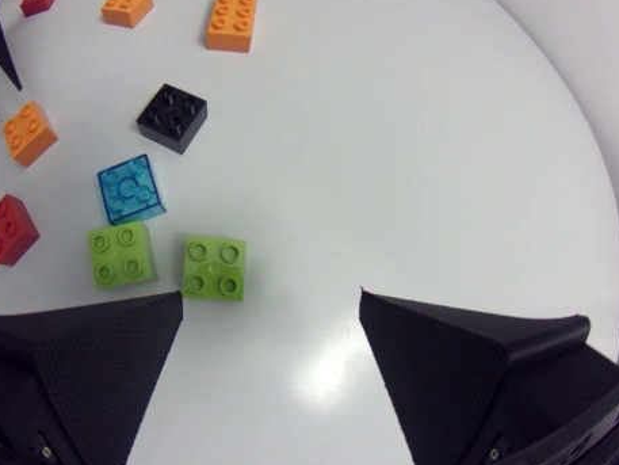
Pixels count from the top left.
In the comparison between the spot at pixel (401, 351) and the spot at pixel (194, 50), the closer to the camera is the spot at pixel (401, 351).
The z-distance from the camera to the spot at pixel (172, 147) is 0.163 m.
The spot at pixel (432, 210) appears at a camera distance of 0.214 m.
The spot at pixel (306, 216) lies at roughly 0.186 m from the camera.
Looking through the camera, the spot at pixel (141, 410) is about 0.072 m away.
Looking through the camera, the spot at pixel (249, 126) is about 0.186 m away.
